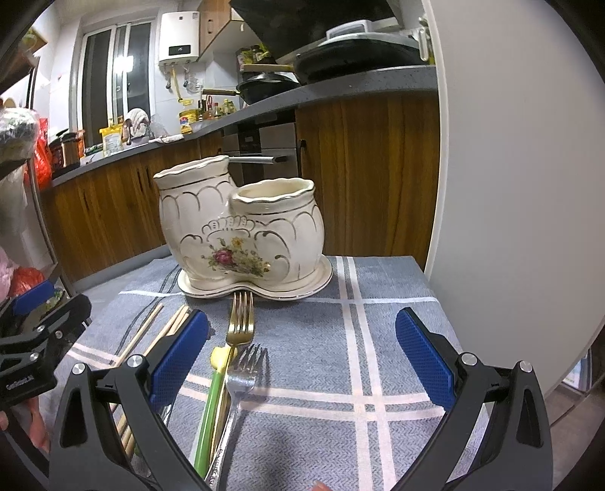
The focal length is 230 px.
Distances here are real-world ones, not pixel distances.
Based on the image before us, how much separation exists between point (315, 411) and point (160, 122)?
212.4 cm

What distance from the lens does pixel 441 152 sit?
226 millimetres

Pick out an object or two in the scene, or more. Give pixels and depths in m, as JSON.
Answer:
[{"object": "painted flower spray", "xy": [238, 258], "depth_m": 0.216}, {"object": "gold metal fork", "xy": [240, 321], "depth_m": 0.219}, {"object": "silver metal fork", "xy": [241, 374], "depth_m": 0.161}]

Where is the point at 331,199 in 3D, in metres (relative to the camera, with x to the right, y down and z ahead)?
(0.080, -0.120, 0.564)

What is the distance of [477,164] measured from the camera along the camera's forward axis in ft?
0.608

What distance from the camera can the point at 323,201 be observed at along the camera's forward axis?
589mm

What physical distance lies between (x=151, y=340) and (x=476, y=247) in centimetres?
37.7

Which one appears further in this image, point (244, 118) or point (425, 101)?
point (244, 118)

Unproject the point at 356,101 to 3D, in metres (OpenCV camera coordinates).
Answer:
(0.116, -0.297, 0.395)

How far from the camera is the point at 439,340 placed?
7.7cm

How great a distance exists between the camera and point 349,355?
7.00 inches

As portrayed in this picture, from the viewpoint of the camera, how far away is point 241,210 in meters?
0.200

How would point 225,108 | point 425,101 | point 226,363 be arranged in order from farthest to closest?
point 225,108 → point 425,101 → point 226,363

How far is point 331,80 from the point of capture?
38.7 centimetres

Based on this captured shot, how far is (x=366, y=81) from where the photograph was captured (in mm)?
331

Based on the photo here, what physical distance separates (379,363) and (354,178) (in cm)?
40.5

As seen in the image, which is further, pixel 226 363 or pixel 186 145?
pixel 186 145

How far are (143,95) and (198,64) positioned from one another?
22.09 inches
